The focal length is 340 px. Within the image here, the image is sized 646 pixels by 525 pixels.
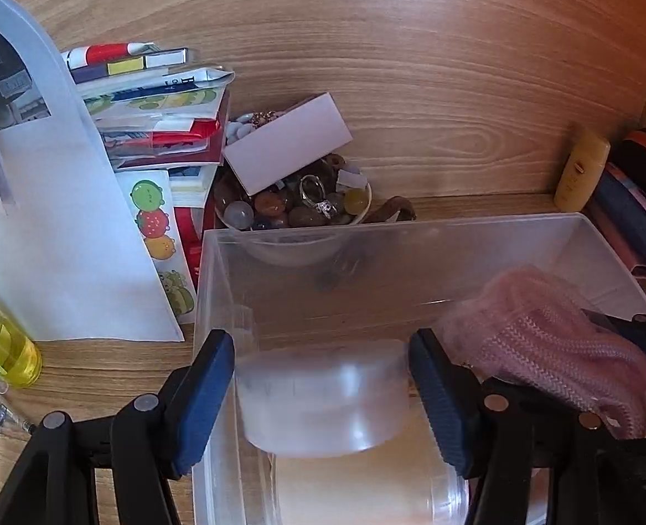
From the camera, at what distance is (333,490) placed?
0.318 ft

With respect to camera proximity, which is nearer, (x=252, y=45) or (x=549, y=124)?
(x=252, y=45)

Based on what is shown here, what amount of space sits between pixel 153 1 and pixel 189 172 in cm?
14.2

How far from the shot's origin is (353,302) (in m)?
0.220

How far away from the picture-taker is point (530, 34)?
210mm

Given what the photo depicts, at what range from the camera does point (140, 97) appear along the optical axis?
0.440 feet

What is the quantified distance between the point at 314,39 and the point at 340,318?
0.197 metres

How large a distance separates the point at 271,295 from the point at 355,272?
0.052 m

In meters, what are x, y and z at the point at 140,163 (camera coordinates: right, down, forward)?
(-0.088, -0.047, 0.141)

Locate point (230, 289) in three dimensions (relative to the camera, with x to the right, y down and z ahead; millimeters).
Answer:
(-53, 16, 190)

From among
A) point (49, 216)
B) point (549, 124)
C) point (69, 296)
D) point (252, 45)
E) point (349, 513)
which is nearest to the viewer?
point (349, 513)

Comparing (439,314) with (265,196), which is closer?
(265,196)

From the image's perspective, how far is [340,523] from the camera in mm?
91

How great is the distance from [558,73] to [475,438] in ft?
1.143

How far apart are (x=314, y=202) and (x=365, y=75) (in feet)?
0.382

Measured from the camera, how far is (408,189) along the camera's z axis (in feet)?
1.032

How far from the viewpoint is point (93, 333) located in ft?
0.631

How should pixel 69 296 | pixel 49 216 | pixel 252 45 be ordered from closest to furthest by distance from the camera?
pixel 49 216 < pixel 69 296 < pixel 252 45

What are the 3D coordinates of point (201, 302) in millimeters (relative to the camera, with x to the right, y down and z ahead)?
(-49, 16, 132)

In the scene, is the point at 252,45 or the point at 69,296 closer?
the point at 69,296

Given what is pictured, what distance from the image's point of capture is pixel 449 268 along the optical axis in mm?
211

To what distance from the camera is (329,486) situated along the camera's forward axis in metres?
0.098

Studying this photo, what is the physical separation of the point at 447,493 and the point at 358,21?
27.4 cm
